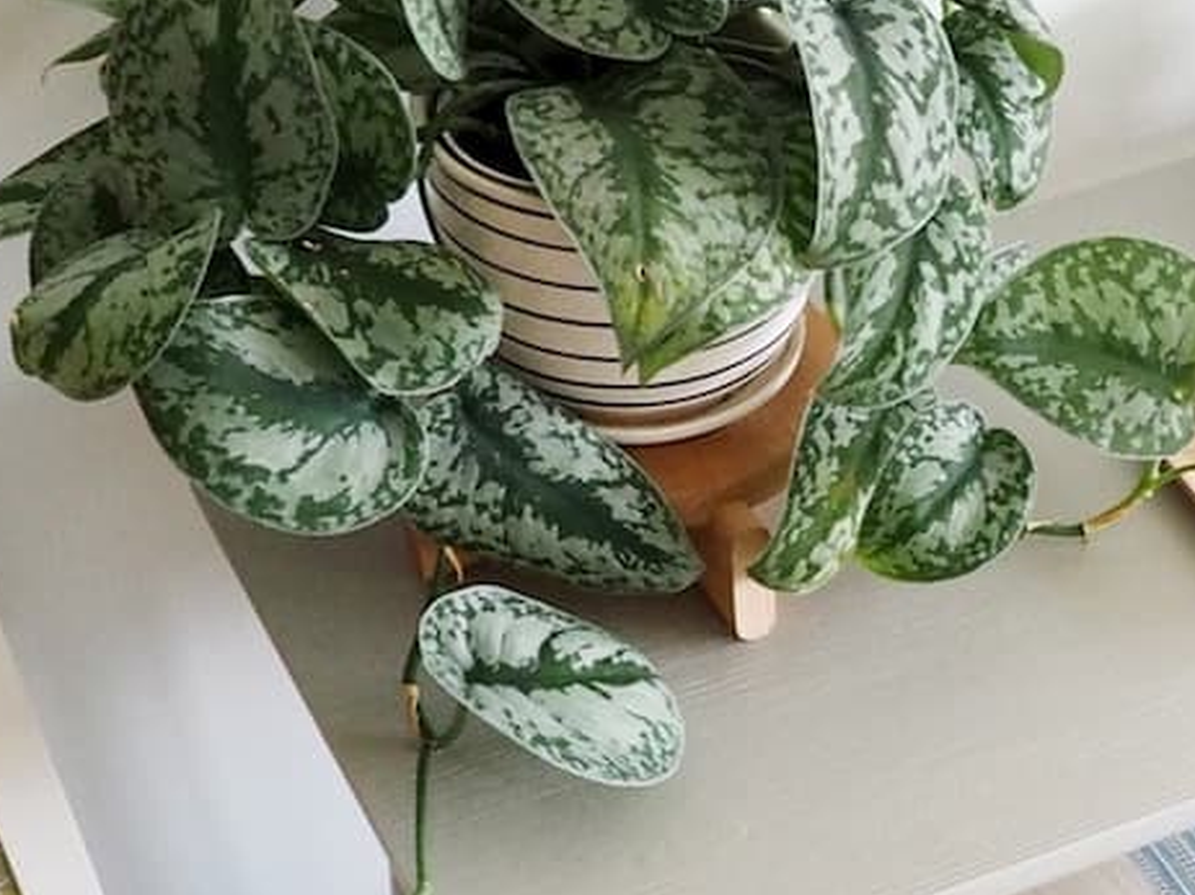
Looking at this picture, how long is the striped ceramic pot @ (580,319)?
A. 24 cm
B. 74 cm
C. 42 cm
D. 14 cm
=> D
